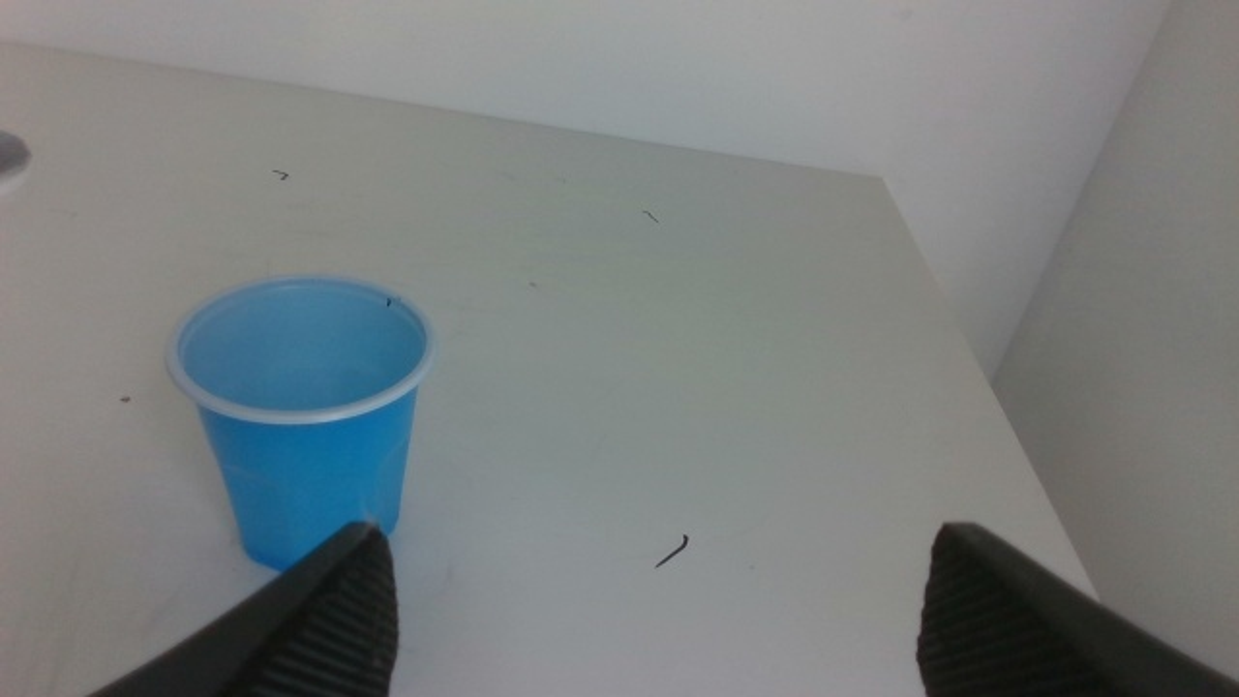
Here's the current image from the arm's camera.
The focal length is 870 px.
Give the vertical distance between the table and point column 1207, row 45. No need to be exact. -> It's 0.13 m up.
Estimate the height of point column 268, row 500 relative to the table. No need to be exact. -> It's 0.03 m up.
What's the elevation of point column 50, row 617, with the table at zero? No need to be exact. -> It's 0.00 m up.
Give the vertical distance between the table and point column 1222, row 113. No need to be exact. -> It's 0.11 m up.
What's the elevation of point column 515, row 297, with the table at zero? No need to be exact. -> Its height is 0.00 m.
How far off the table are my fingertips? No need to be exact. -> I'd estimate 0.14 m.
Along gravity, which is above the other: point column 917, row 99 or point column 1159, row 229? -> Point column 917, row 99 is higher.
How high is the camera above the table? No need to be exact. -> The camera is at 0.23 m.
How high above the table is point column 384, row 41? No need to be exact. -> It's 0.04 m up.
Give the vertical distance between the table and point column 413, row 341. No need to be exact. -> Its height is 0.07 m.
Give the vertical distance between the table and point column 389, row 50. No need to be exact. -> It's 0.03 m up.
